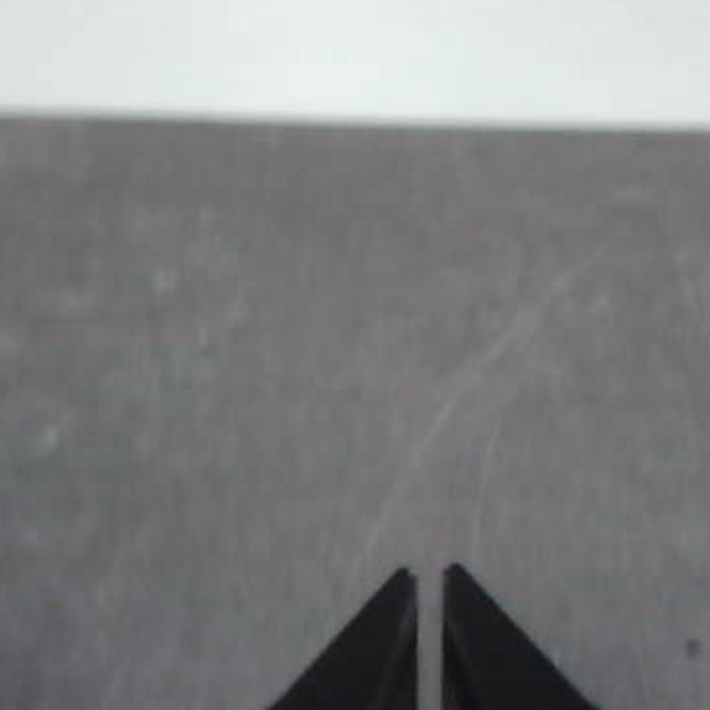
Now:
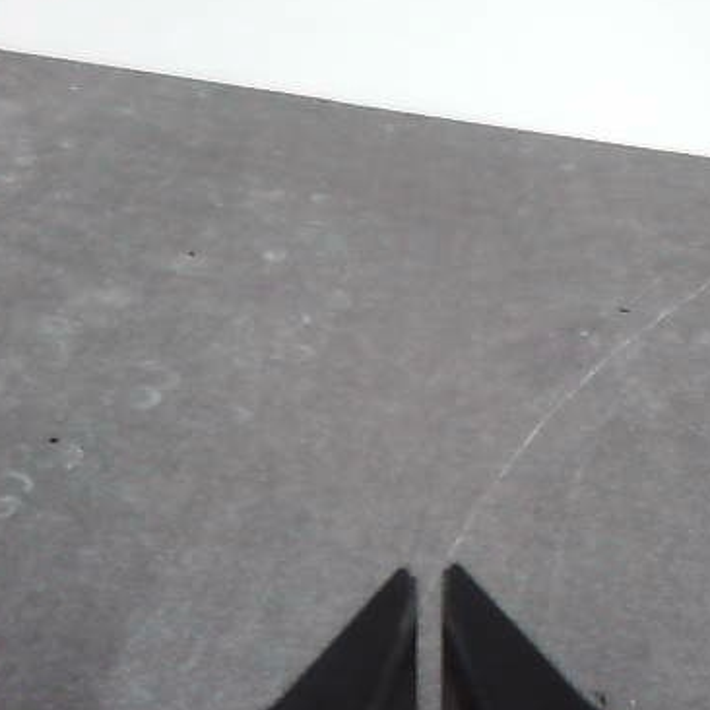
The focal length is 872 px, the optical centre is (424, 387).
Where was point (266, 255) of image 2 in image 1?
[157, 280]
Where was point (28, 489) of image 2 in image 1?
out of view
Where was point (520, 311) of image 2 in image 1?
[419, 301]
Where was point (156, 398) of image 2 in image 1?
[52, 438]
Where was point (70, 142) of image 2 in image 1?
out of view
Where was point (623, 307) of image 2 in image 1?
[520, 283]
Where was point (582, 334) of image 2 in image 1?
[482, 315]
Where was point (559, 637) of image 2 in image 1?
hidden
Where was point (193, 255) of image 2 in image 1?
[80, 290]
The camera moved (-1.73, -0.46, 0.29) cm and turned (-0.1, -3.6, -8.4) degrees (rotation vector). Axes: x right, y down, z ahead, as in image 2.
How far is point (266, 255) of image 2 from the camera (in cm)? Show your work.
Same point in image 1: (157, 280)
Lens distortion: small
Without the rotation = (157, 280) rotated by (0.1, 3.6, 8.4) degrees = (234, 247)
Disparity in x = 234 - 266 = -32 px
Pixels from centre = 234 - 424 = -190 px
Depth = (focal length · move right - pixels from centre · move ahead) / disparity = (872 · (-1.73) - (-190) · 0.29) / (-32) = (-1508.56 - (-55.1)) / (-32) = -1453.46 / (-32) = 45.4 cm
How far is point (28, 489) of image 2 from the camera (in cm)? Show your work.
Same point in image 1: out of view, so can't triangulate
Depth by eye ≈ 29.1 cm
